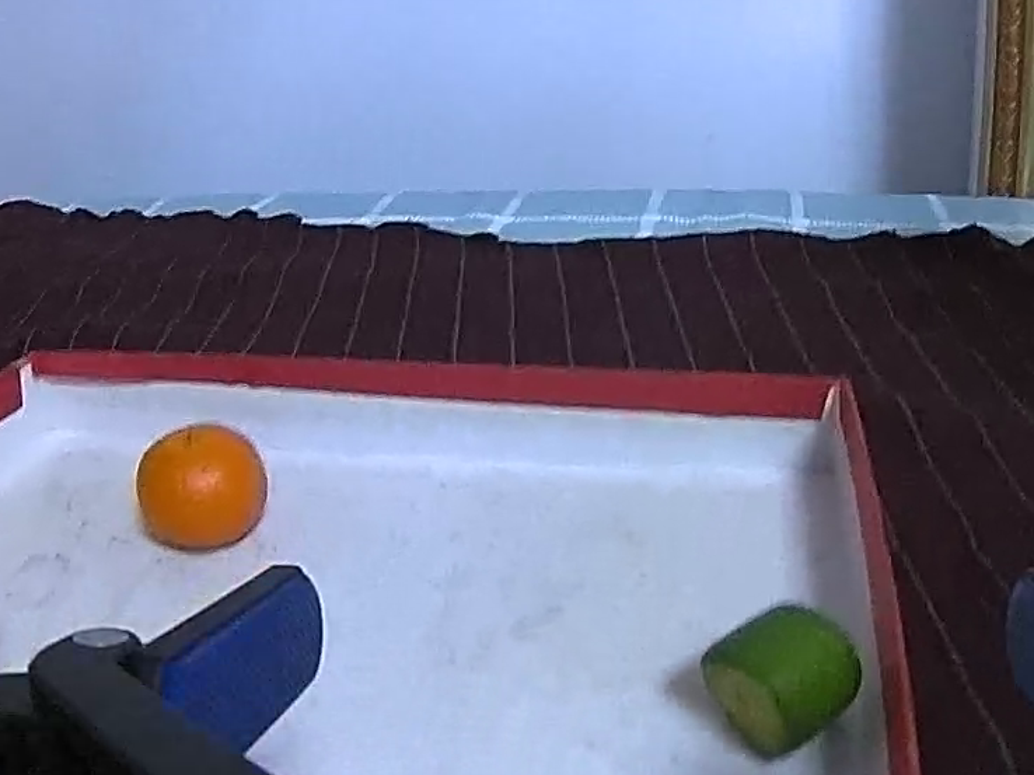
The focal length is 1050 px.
Prompt: Does the green fruit located at [782, 673] measure less than 0.05 metres in width?
Response: yes

Prompt: What horizontal direction, left or right, takes the green fruit located at [782, 673] to the orange located at [198, 484] in this picture?
Response: left

Prompt: If you start at the orange located at [198, 484] and move toward the green fruit located at [782, 673] in the picture, do you go down or up?
Response: down

